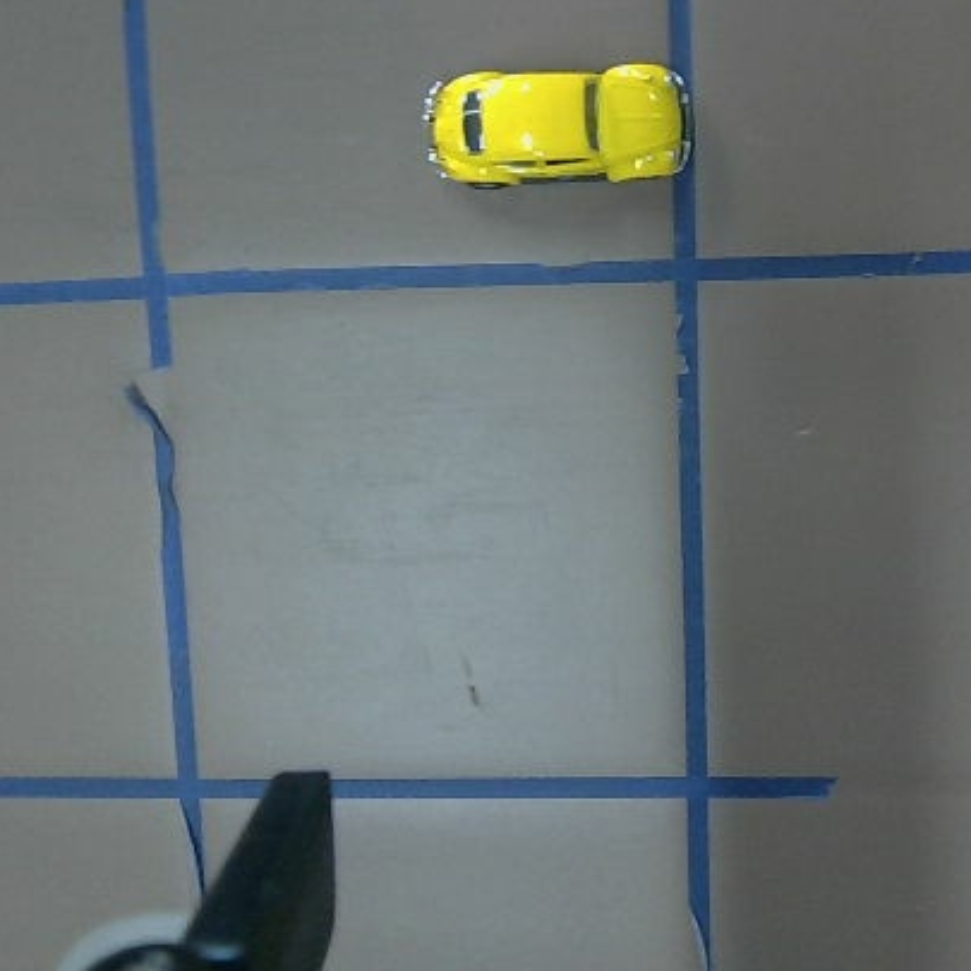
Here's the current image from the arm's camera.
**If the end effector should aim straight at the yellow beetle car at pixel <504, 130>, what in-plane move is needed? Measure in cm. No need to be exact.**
Move 4 cm left and 13 cm up to align with the yellow beetle car at pixel <504, 130>.

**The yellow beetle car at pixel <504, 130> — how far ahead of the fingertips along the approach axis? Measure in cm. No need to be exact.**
Roughly 31 cm ahead of the tips.

